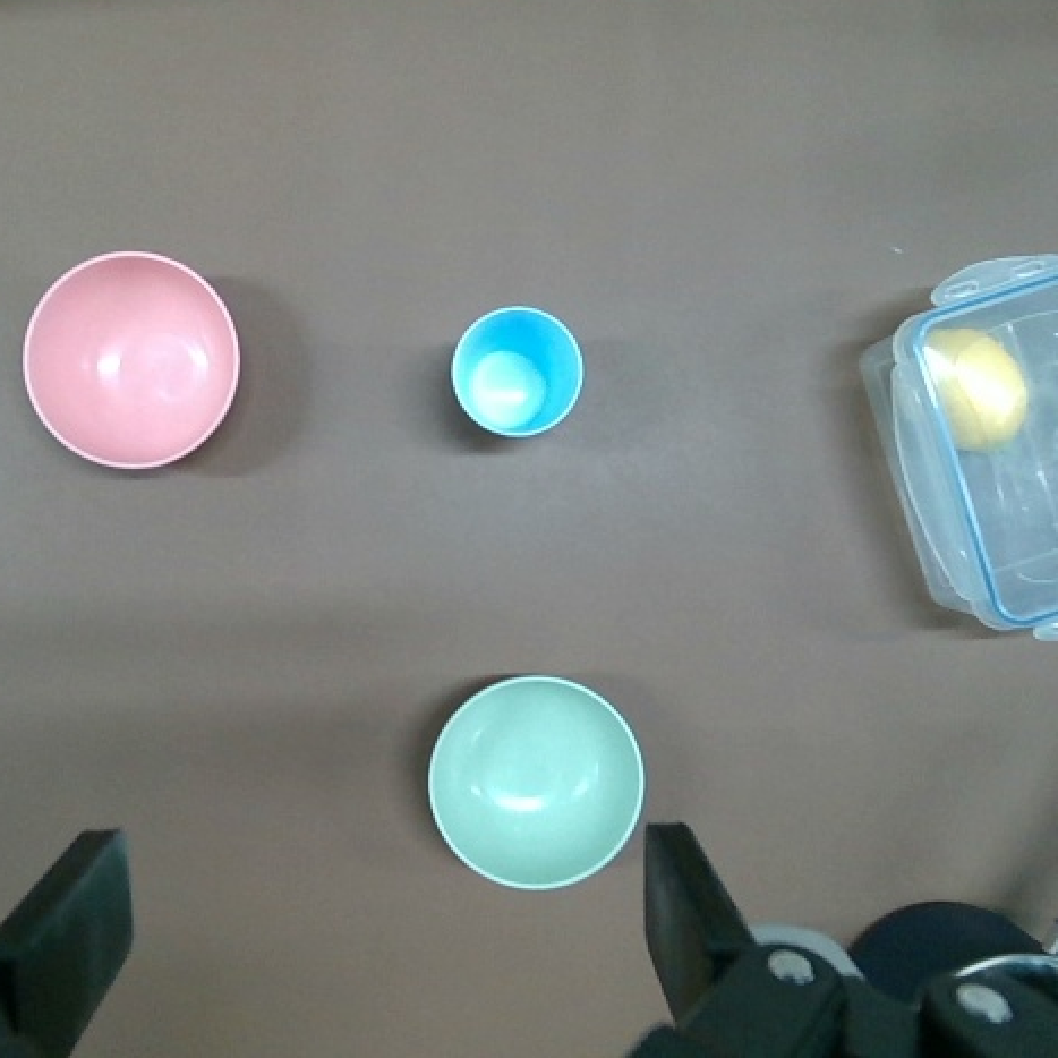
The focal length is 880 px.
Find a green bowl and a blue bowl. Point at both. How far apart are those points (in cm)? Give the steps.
Green bowl: pixel (535, 785), depth: about 59.2 cm
Blue bowl: pixel (519, 361), depth: about 59.0 cm
Gap across the image: about 28.6 cm
Depth gap = 59.2 - 59.0 = 0.2 cm
Total distance = sqrt(gap across the image^2 + depth gap^2) = sqrt(28.6^2 + 0.2^2) = 28.6 cm
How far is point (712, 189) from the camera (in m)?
0.594
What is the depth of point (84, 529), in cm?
59.5
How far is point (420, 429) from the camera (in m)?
0.596
